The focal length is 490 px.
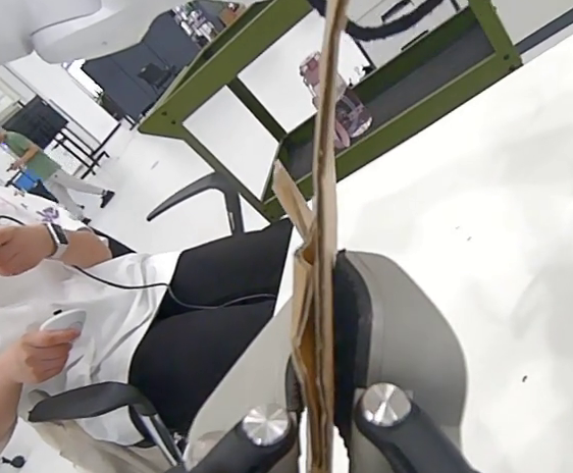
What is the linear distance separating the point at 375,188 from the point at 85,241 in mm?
603

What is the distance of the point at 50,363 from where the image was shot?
2.410 ft

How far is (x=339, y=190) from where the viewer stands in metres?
0.643

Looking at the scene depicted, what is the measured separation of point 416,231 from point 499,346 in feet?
0.565

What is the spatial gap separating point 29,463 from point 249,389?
8.709 ft

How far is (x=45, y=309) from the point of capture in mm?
830

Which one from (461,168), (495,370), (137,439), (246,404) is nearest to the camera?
(246,404)

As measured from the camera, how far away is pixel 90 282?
886 mm

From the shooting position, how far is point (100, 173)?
186.71 inches

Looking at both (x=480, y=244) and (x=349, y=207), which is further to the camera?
(x=349, y=207)

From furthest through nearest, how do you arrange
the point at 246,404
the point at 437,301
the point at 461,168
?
the point at 461,168 → the point at 437,301 → the point at 246,404

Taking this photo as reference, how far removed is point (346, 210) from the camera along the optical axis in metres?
0.595

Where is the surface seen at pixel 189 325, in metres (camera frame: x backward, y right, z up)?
(-0.789, -0.155, -0.139)

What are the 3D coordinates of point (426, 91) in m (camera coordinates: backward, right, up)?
(-1.034, 0.299, 0.317)

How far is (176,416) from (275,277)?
0.276m

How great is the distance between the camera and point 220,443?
0.081 m

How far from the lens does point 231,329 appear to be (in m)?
0.750

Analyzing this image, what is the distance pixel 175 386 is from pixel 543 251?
0.608 meters

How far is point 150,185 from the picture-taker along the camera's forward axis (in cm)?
368.7

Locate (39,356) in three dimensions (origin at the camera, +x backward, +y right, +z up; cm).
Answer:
(-72.7, -35.6, -17.1)

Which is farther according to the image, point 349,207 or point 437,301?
point 349,207

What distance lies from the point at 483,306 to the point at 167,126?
0.840 meters
